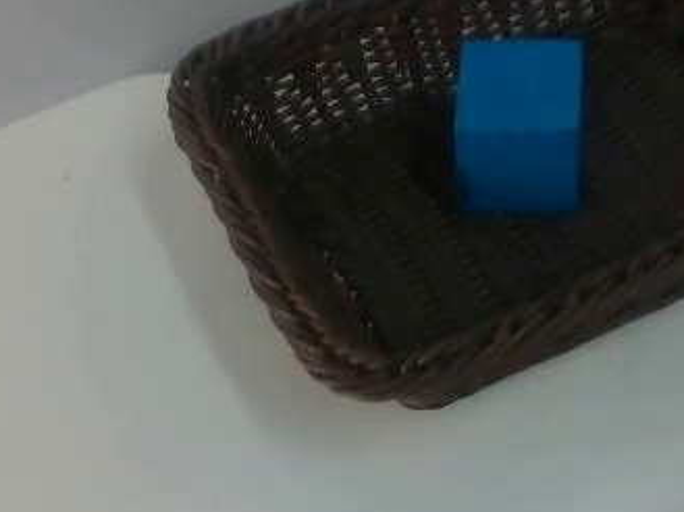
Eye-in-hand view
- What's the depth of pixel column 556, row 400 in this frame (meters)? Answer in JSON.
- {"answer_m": 0.503}
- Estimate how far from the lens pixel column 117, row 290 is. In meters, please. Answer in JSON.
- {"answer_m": 0.562}
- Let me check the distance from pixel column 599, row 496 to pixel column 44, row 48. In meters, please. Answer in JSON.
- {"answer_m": 0.322}
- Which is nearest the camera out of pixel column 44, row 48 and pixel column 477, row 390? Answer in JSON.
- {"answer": "pixel column 477, row 390"}
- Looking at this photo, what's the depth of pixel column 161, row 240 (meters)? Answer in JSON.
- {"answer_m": 0.575}
